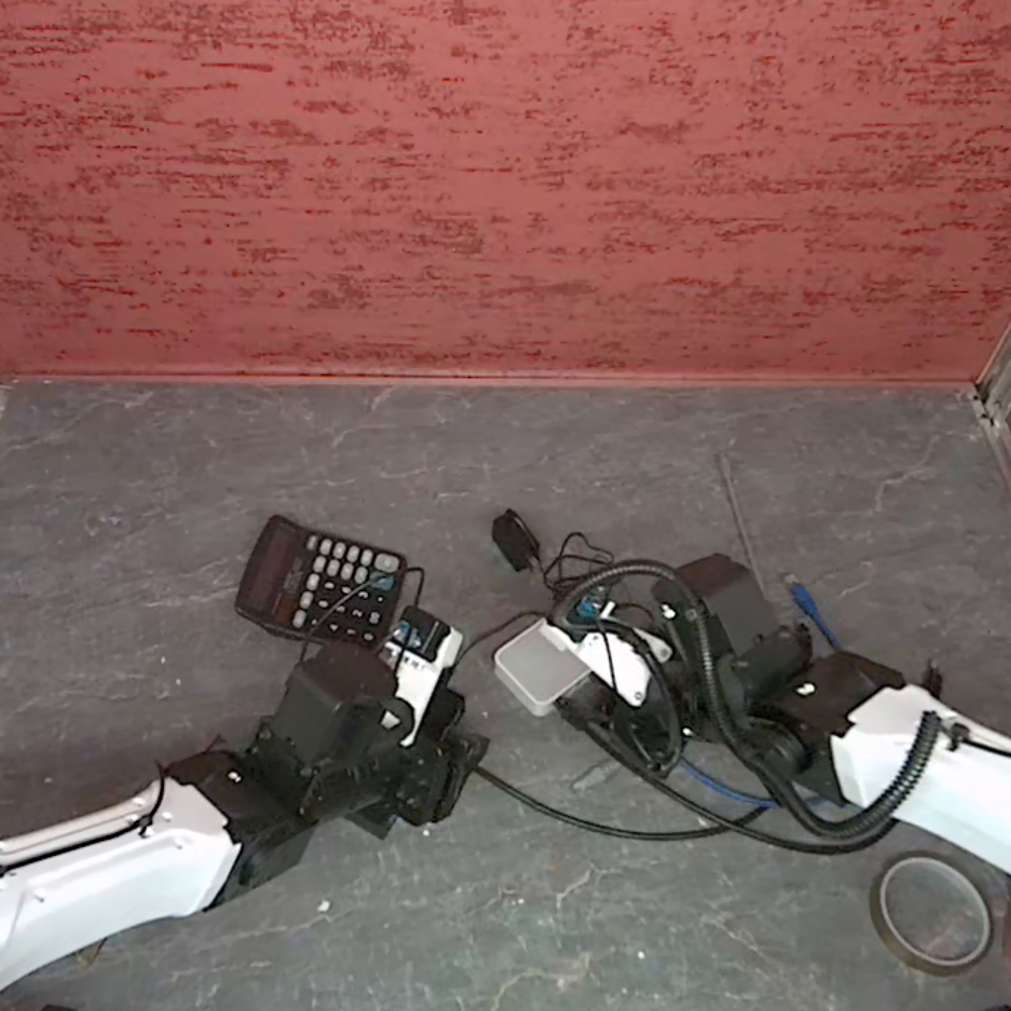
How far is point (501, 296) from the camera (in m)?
1.174
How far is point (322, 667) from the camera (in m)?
0.679
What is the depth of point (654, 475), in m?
1.159
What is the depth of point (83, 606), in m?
1.048
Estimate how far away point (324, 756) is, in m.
0.678
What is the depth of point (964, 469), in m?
1.181
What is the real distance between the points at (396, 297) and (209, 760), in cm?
64.4
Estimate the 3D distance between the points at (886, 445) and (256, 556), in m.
0.704
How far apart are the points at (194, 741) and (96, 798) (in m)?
0.093
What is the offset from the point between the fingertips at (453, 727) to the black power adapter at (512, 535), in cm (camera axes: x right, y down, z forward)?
6.0, -14.7, 19.3
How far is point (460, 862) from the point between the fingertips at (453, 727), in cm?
11.9
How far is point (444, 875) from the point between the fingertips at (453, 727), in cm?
12.4
